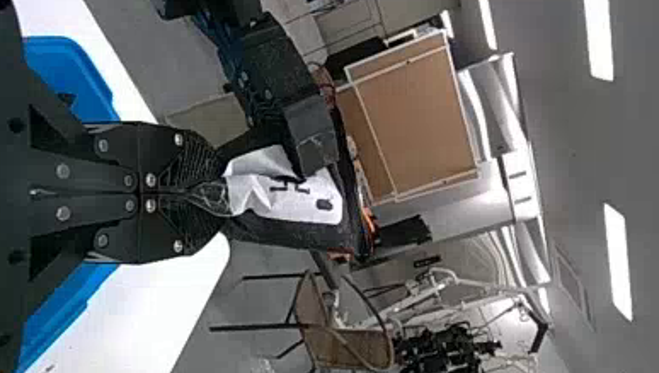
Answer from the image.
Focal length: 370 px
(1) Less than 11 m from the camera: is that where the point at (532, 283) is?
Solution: yes
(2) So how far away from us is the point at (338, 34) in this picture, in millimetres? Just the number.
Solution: 5688
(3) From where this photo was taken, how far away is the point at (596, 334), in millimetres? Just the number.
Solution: 4201
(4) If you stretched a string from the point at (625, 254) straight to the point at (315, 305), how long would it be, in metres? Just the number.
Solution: 2.831
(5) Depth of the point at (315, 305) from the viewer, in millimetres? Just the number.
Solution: 1969
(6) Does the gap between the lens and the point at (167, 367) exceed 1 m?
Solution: no
